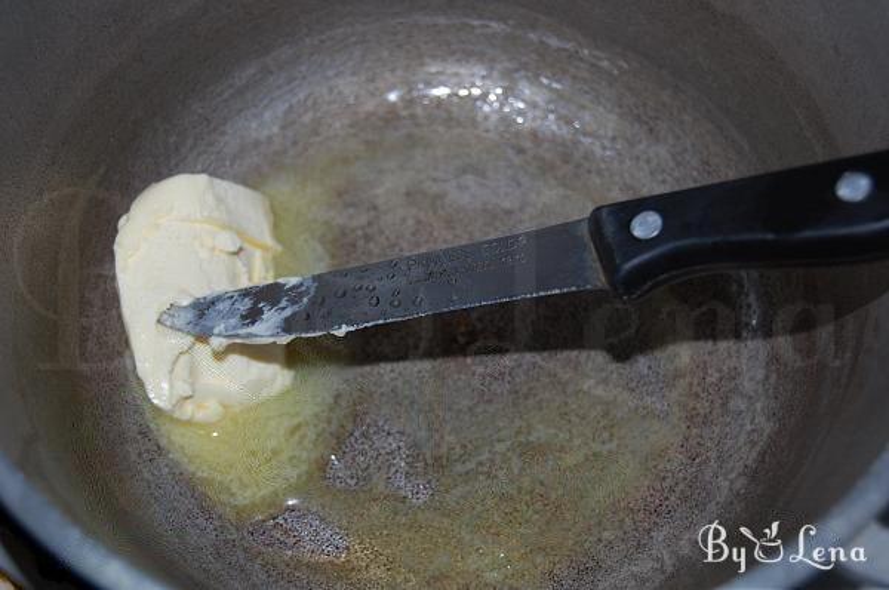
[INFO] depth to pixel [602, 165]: 0.442 m
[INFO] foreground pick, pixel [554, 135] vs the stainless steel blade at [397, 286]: The stainless steel blade at [397, 286]
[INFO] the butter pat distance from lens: 0.393 m
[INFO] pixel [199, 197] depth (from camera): 0.401 m
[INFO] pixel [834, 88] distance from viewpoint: 0.390 m
